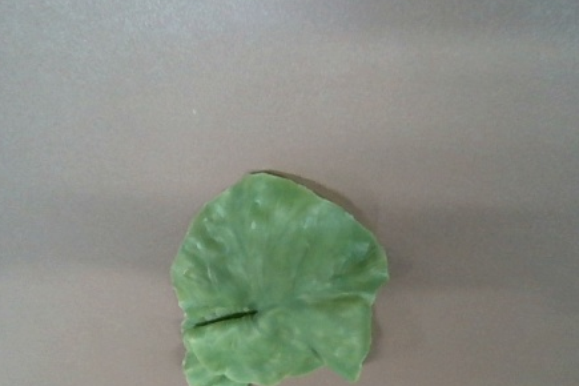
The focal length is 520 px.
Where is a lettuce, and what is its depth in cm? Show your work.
Position in the image: (278, 294)
Edge pixels: (183, 316), (383, 250)
Apparent span = √((383 − 183)² + (316 − 250)²) = 211 px
Real span ≈ 10.6 cm
Distance from the camera = focal length × real span / apparent span = 520 × 10.6 / 211 = 26.1 cm
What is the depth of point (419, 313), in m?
0.25
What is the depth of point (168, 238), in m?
0.25
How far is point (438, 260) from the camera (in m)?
0.24
